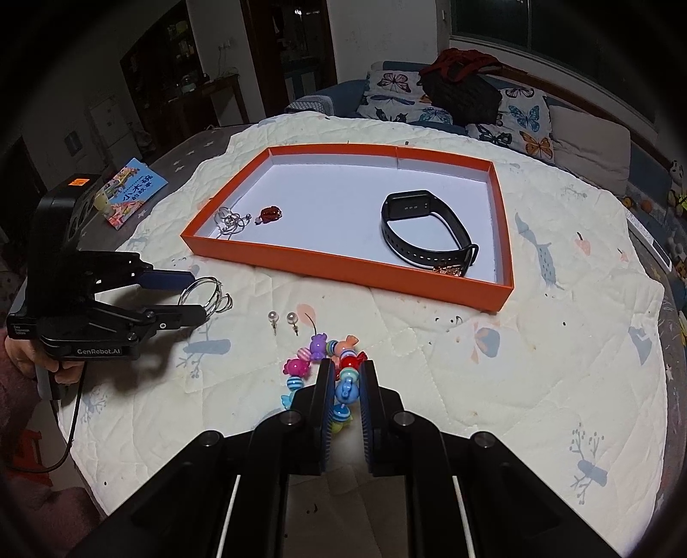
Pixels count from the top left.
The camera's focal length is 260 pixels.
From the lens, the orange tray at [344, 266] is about 18 cm away.
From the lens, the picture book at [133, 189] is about 37 cm away.
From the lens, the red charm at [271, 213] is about 26 cm away.
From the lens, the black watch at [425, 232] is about 22 cm away.
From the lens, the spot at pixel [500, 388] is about 14 cm away.
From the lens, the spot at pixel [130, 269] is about 18 cm away.
